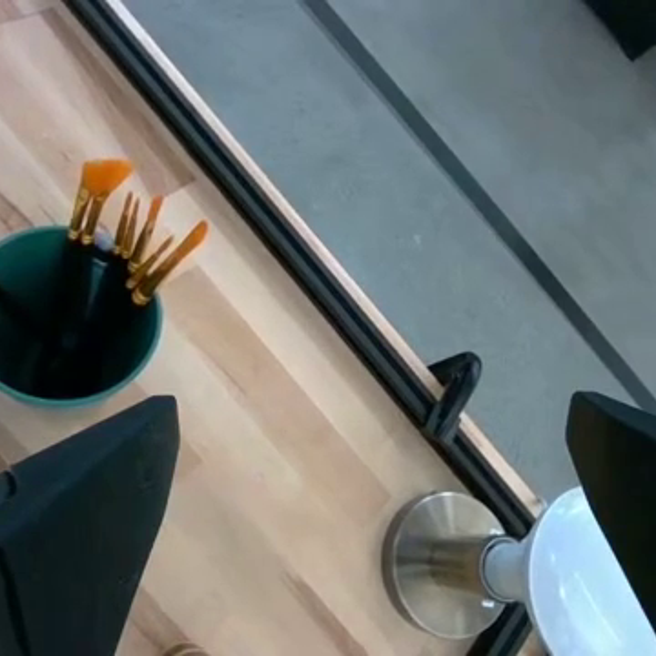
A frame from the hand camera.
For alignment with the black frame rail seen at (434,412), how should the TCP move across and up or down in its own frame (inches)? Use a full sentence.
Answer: To line the gripper up with the black frame rail seen at (434,412) in its own frame, it should move 2.6 in to the right and 6.6 in down.
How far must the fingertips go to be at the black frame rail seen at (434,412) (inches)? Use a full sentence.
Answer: The separation between the fingertips and the black frame rail seen at (434,412) measures 14.1 in.
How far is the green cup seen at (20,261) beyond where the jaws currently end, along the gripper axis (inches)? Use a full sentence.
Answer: Measured along the approach axis, the fingertips are short of the green cup seen at (20,261) by 6.9 in.
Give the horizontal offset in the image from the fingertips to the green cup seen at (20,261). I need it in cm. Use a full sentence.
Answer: Compared with the fingertips, the green cup seen at (20,261) sits off to the side by 15.9 cm to the left.
